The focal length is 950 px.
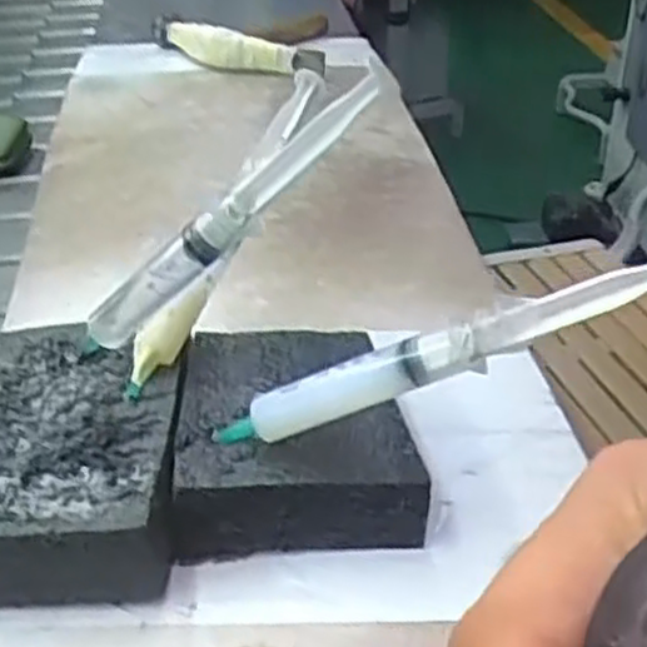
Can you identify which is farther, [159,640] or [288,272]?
[288,272]

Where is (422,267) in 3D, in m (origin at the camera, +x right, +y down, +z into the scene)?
(0.052, -0.029, 0.503)

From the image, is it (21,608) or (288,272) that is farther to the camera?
(288,272)

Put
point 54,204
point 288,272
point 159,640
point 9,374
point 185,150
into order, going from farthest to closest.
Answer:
point 185,150
point 54,204
point 288,272
point 9,374
point 159,640

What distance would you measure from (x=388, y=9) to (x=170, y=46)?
1893mm

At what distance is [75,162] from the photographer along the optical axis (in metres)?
0.630

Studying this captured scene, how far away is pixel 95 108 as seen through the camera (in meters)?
0.708

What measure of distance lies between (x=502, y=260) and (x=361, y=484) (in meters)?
0.742

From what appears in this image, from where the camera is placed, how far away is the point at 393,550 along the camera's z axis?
13.18 inches

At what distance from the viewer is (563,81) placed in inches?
111.08

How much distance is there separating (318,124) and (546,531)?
0.623 ft

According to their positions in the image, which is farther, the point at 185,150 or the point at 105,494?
the point at 185,150

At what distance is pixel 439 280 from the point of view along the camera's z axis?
495mm

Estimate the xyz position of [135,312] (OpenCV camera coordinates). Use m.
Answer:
(-0.071, -0.004, 0.363)

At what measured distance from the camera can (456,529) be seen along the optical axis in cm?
34.6

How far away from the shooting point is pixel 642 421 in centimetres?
84.5

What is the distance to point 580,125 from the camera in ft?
8.172

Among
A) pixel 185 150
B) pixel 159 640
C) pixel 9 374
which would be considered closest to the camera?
pixel 159 640

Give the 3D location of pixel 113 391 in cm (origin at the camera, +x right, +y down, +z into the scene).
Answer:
(-8.1, 2.6, 36.7)

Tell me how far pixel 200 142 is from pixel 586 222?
1.602m

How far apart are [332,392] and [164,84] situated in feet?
1.680

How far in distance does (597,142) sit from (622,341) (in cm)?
163.0

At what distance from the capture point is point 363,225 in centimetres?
54.5
